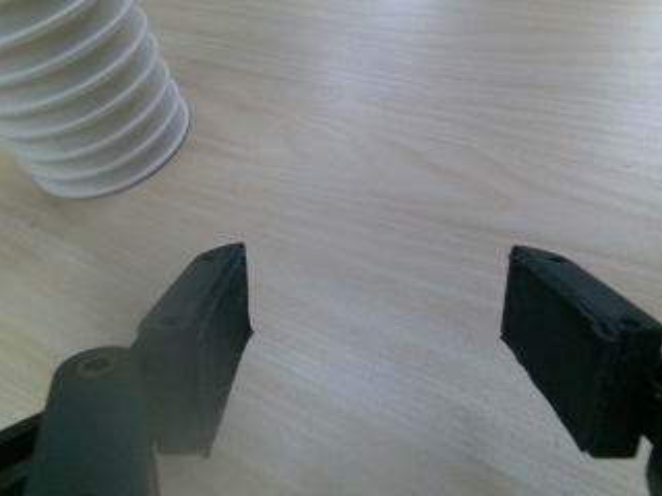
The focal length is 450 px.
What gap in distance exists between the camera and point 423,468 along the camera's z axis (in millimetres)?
133

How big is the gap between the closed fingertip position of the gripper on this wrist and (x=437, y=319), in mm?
58

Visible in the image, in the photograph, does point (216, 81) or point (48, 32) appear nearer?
point (48, 32)

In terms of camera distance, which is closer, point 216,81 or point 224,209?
point 224,209

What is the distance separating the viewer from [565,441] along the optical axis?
0.431ft

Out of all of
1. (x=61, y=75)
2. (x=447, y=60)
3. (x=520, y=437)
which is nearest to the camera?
(x=520, y=437)

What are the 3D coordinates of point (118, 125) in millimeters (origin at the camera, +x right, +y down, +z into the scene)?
(-96, -56, 204)

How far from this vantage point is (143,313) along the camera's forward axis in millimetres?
176

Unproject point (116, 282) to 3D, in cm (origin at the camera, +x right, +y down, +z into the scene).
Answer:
(-8.9, 1.4, 18.9)

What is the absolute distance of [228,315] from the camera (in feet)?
0.284

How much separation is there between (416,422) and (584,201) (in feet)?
0.373

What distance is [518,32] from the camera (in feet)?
0.840

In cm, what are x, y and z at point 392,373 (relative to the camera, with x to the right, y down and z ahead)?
(2.1, 4.2, 15.1)

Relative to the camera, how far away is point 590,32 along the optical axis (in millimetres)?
248

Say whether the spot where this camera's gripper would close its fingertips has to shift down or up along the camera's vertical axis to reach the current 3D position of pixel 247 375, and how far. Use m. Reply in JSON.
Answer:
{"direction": "down", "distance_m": 0.038}

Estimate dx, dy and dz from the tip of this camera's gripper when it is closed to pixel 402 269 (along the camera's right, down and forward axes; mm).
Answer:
(17, 2, 61)

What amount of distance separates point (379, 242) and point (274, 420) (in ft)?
0.257

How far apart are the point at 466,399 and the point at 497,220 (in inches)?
2.97

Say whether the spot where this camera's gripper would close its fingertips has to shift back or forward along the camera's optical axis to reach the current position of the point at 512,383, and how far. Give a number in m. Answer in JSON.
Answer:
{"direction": "forward", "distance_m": 0.031}

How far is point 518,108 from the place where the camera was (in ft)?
0.717

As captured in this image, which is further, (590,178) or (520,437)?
(590,178)

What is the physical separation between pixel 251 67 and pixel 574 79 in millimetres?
179

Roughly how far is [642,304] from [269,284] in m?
0.134

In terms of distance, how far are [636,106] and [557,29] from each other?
7.4 centimetres

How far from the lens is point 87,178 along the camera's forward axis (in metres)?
0.214

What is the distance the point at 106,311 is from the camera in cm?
18.1

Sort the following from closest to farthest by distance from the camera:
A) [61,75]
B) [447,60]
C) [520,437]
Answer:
[520,437] → [61,75] → [447,60]
